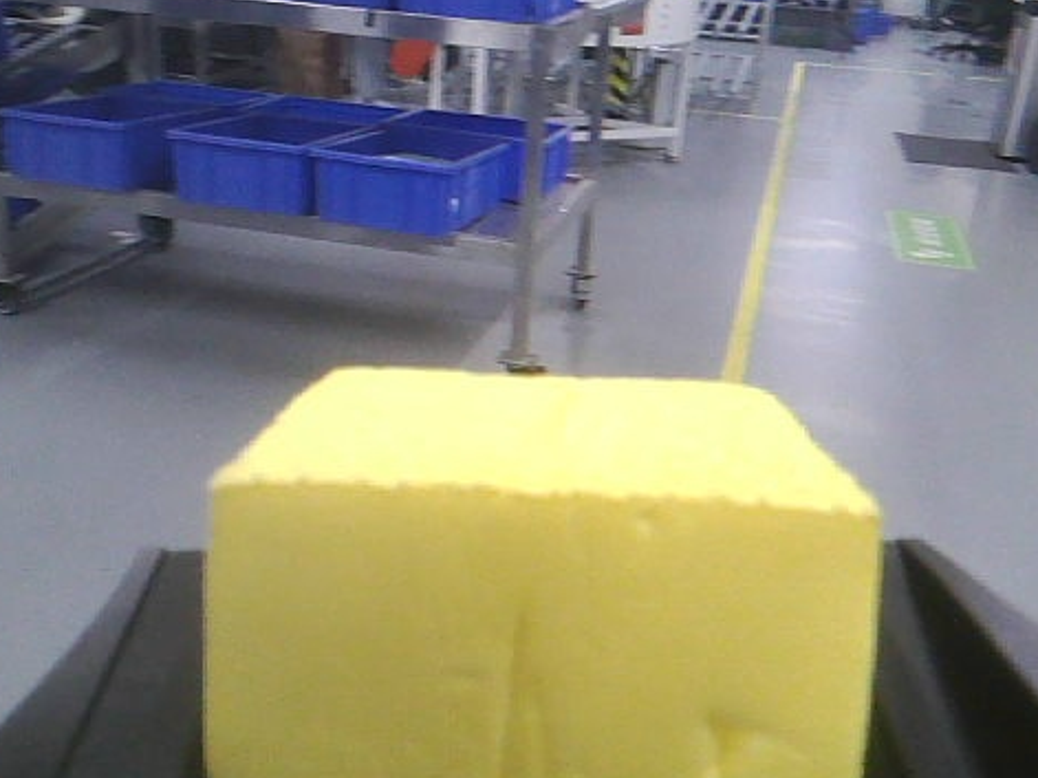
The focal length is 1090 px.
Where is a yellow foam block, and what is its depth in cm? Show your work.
Pixel: (543, 644)
Opposite edges: (206, 627), (876, 627)
Span in the image = 876 - 206 = 670 px
Actual span ≈ 4.9 cm
Depth = focal length * actual span / span in the image = 1090 * 4.9 / 670 = 8.0 cm
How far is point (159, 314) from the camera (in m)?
2.828
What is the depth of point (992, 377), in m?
2.675
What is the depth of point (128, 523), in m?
2.016
